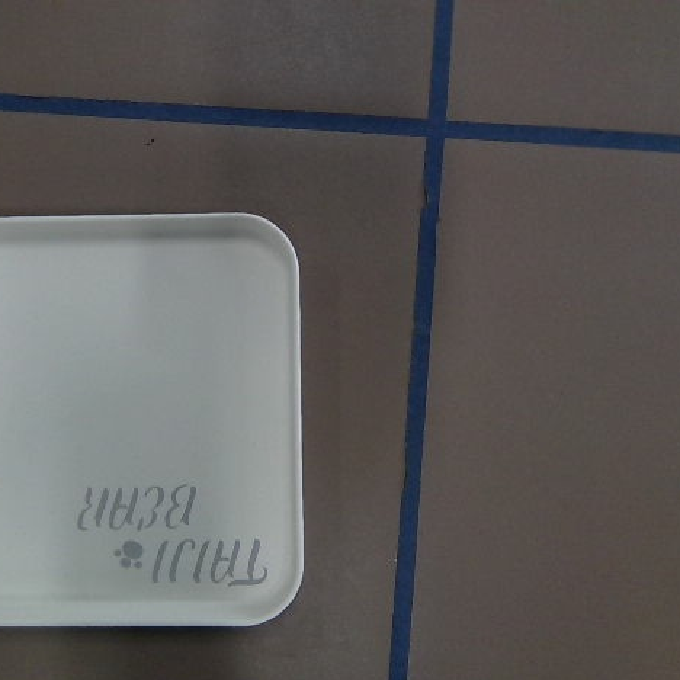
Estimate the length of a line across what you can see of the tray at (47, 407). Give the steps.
Real size: about 22.5 cm
Edge pixels: (47, 218), (47, 624)
Size in the image = 624 - 218 = 406 px
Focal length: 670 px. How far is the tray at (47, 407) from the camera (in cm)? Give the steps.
Depth = focal length * real size / size in the image = 670 * 22.5 / 406 = 37.1 cm
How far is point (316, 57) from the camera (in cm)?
38.2
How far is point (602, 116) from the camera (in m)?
0.379
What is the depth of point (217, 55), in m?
0.383
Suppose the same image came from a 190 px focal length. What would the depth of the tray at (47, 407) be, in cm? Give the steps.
Depth = focal length * real size / size in the image = 190 * 22.5 / 406 = 10.5 cm
